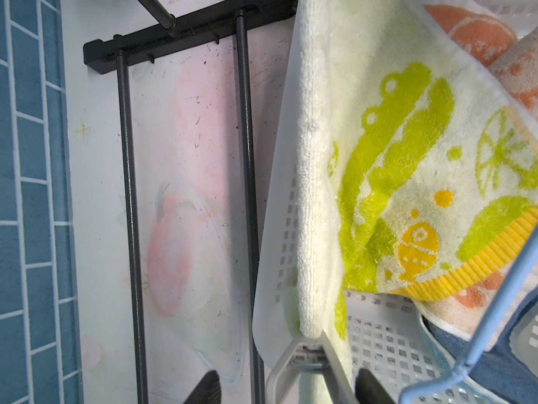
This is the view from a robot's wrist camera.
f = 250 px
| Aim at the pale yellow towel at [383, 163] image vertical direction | up |
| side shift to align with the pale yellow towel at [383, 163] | right by 2.9 inches |
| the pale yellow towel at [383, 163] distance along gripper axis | 5.2 inches |
